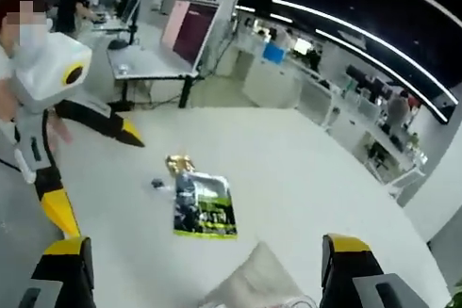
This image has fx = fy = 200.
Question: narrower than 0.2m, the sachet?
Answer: Yes.

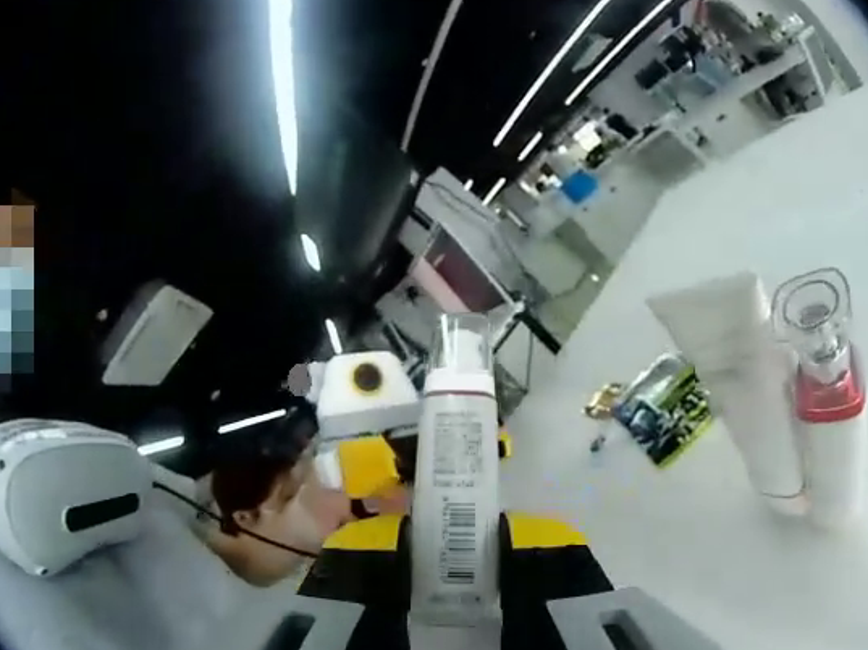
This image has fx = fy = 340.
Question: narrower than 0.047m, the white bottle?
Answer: Yes.

